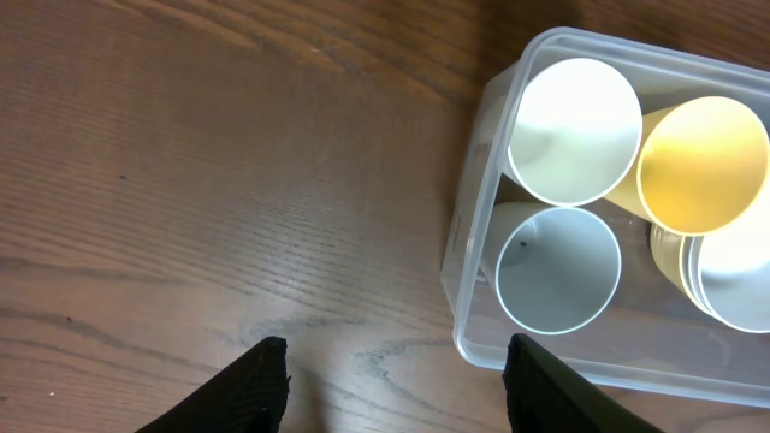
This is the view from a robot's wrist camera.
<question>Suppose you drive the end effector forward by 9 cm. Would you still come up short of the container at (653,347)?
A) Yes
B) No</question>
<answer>A</answer>
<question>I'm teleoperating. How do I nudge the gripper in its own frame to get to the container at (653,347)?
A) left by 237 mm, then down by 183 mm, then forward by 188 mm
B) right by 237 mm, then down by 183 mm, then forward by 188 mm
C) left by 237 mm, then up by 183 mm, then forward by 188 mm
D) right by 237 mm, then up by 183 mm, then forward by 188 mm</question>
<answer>B</answer>
